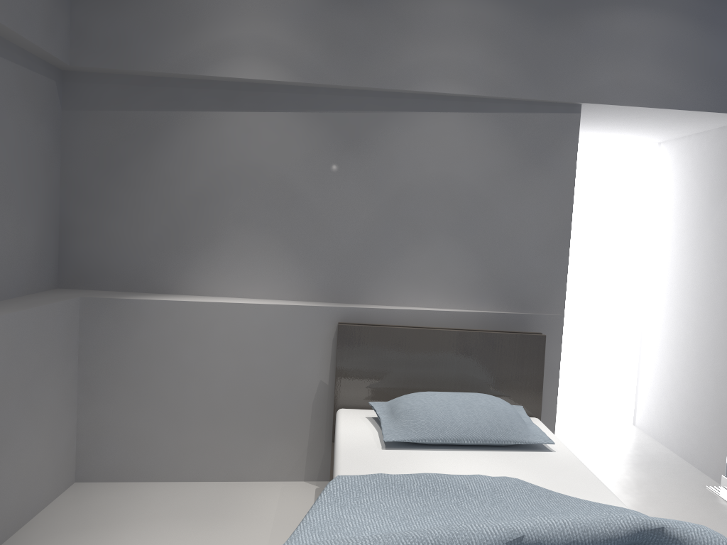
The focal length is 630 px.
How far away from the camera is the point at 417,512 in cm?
189

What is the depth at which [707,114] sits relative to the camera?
10.9 feet

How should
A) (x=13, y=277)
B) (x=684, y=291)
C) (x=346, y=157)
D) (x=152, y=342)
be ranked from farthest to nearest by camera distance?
(x=684, y=291) → (x=346, y=157) → (x=152, y=342) → (x=13, y=277)

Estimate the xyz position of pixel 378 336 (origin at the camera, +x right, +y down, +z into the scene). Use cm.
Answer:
(7, 31, 308)

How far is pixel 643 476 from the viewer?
3531 mm

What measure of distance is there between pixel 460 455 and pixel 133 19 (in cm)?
252

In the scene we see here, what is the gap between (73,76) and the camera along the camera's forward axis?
3.16 meters

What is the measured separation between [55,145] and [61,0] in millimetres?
678

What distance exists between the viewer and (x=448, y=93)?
3174 millimetres

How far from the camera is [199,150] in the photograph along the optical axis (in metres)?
3.21

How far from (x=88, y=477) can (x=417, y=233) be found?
6.61 feet

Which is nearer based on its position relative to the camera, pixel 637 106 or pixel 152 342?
pixel 152 342

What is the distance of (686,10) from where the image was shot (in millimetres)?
3216

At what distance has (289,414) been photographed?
316cm

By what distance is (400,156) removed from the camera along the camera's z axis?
3.24m

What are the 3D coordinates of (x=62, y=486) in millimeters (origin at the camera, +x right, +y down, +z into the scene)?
(-1389, 989, 2908)

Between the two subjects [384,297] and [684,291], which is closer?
[384,297]

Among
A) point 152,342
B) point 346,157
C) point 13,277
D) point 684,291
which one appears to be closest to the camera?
point 13,277

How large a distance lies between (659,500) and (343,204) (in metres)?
2.21

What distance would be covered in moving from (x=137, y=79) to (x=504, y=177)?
1.93 m

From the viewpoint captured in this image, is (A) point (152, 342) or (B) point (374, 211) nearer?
(A) point (152, 342)

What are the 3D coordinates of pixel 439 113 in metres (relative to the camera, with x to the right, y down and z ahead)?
(0.39, -0.81, 3.23)

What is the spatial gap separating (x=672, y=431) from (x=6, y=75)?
4.14 m
